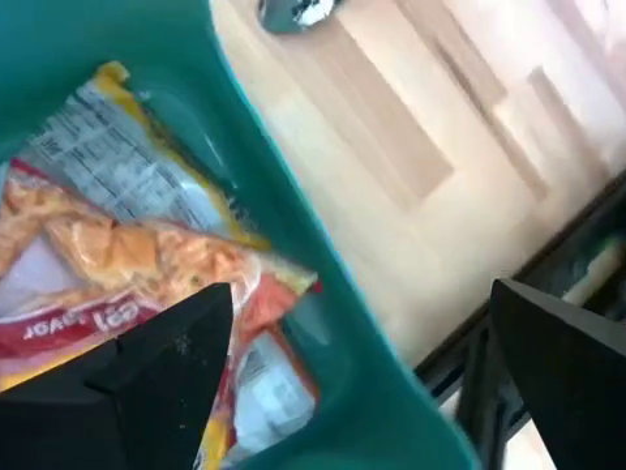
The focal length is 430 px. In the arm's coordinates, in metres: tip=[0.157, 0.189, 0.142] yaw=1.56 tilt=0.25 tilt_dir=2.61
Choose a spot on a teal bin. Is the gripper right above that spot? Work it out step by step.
Teal bin: pixel (1, 67)
Where the gripper would land: (334, 252)
Gap right in the picture ~ -0.139 m
Gap up in the picture ~ 0.079 m
Picture right, in the arm's axes = (cos(yaw), sin(yaw)) = (cos(1.56), sin(1.56)) = (0.011, 1.000)
Picture up, in the arm's axes = (-sin(yaw), cos(yaw)) = (-1.000, 0.011)
Move = gap right * picture right + gap up * picture up = -0.139 * (0.011, 1.000) + 0.079 * (-1.000, 0.011) = (-0.081, -0.138) m
Target = tip + move = (0.157, 0.189) + (-0.081, -0.138) = (0.076, 0.051) m
Length of the move = sqrt((-0.081)**2 + (-0.138)**2) = 0.160 m
Lined up (within 0.02 m)? 0.160 >= 0.02, so no
